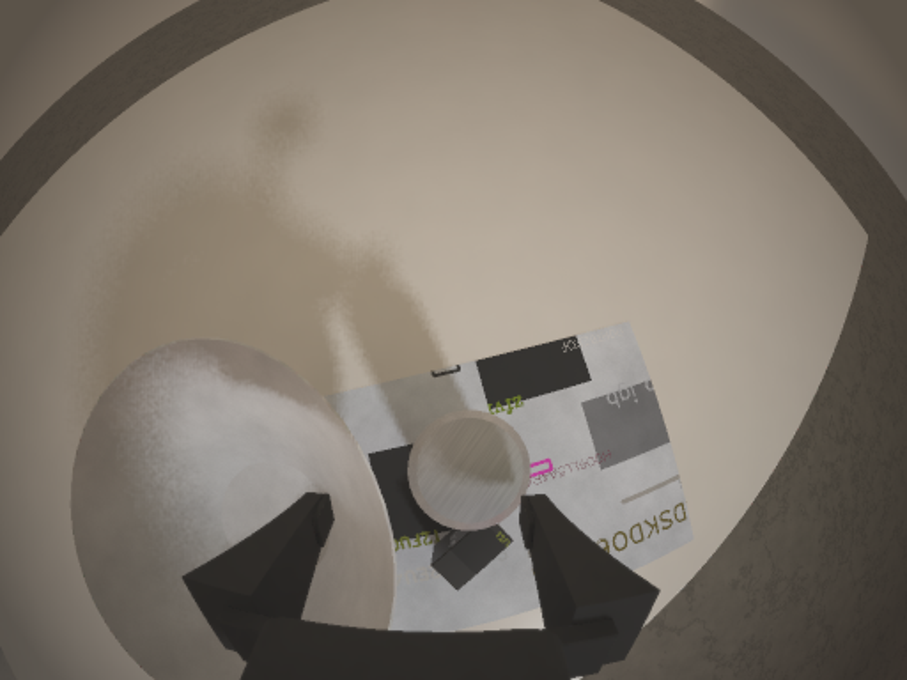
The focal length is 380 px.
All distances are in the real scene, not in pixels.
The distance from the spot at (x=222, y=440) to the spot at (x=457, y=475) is 0.20 meters.
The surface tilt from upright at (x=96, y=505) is 28°.
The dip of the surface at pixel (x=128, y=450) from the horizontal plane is 61°.
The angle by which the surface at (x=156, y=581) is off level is 60°.
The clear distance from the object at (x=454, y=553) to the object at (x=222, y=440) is 0.04 meters.
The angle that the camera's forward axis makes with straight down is 19°.
